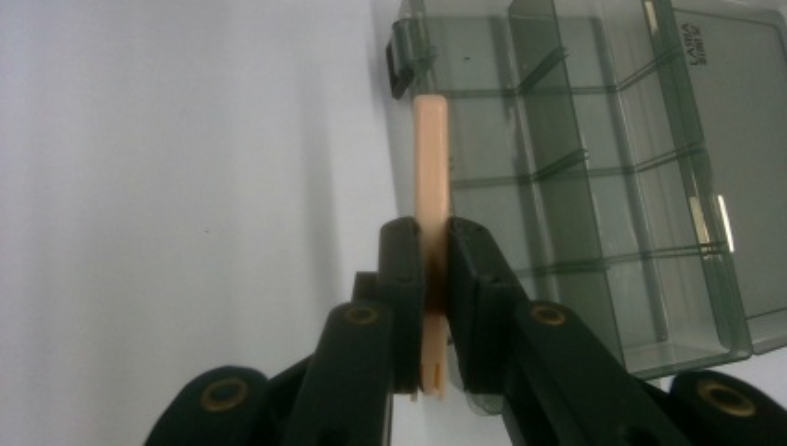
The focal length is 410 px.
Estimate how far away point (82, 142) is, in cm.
17.6
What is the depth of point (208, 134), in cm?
18.6
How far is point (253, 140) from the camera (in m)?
0.190
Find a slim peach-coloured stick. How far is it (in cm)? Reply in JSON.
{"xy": [433, 205], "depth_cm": 8.9}
